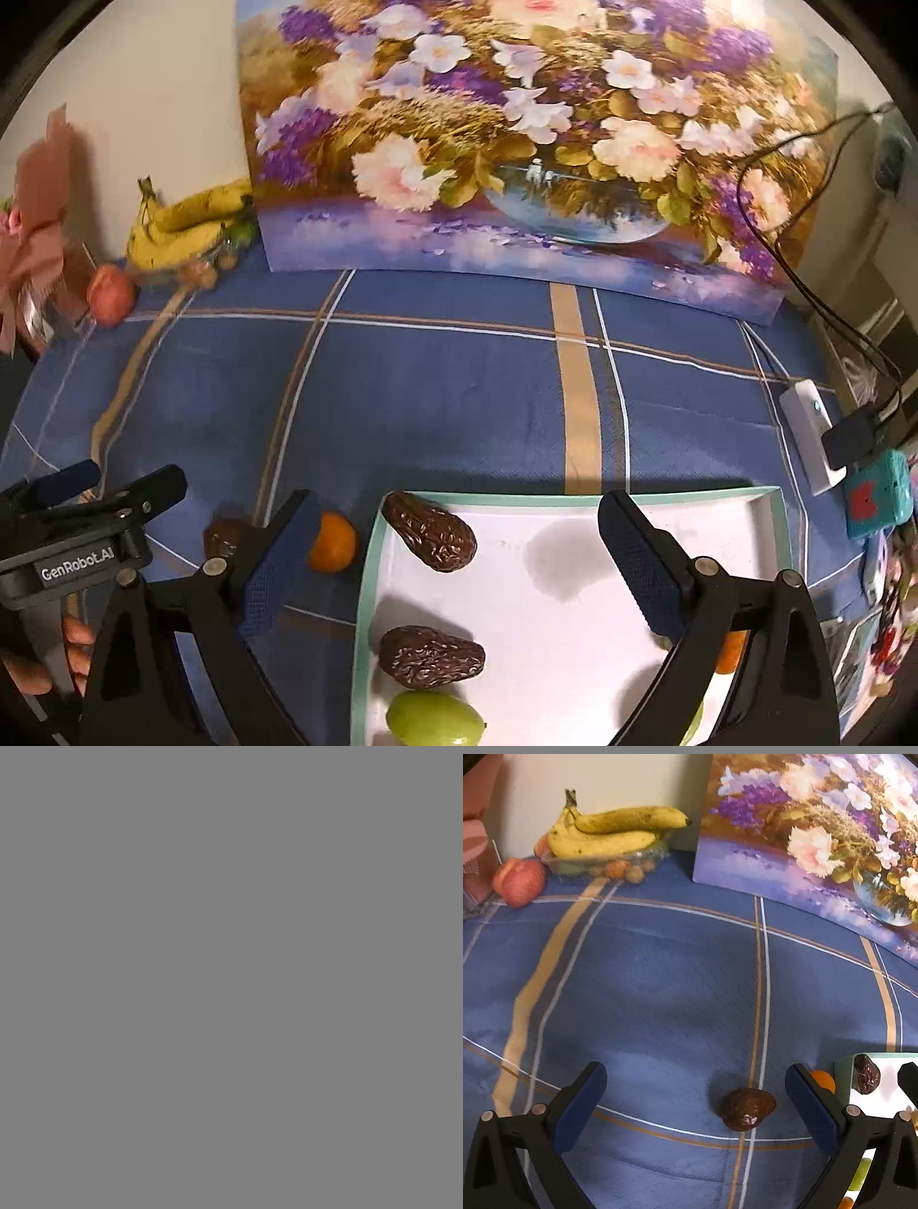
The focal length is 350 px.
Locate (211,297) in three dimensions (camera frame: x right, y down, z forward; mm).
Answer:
(-272, -106, 309)

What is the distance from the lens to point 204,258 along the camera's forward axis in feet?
0.936

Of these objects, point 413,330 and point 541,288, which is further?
point 541,288

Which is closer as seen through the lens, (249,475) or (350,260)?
(249,475)

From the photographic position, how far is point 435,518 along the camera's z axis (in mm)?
172

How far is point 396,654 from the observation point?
13.5cm

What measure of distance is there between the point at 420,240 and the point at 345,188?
86 millimetres

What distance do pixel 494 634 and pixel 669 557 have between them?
14.1cm

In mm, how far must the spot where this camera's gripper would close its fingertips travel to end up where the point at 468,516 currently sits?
82

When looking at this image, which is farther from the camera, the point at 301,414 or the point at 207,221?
the point at 207,221

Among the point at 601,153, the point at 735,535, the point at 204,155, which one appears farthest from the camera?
the point at 204,155

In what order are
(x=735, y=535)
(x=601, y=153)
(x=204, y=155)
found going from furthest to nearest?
1. (x=204, y=155)
2. (x=601, y=153)
3. (x=735, y=535)

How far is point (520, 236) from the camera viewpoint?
287 millimetres

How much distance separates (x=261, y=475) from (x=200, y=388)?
0.373ft

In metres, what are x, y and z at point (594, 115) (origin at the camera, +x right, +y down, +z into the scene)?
(0.107, -0.218, 0.196)

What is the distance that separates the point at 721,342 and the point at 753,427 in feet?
0.323

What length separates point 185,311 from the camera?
11.78 inches

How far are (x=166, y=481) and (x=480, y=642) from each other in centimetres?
18.5

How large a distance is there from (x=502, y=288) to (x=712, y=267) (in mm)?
222

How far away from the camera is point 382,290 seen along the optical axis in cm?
30.5

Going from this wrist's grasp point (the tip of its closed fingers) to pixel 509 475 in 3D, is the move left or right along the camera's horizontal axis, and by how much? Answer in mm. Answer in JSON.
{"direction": "right", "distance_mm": 32}

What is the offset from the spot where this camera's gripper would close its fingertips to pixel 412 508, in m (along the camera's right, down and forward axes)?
(-0.024, 0.022, 0.042)

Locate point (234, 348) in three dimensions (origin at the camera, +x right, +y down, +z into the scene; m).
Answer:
(-0.200, -0.041, 0.270)

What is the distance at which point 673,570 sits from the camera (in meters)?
0.064

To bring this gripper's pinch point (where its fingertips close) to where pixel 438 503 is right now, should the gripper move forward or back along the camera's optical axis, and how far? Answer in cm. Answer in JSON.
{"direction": "forward", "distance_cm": 6.3}

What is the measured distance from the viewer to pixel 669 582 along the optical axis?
62mm

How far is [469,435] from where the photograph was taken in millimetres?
230
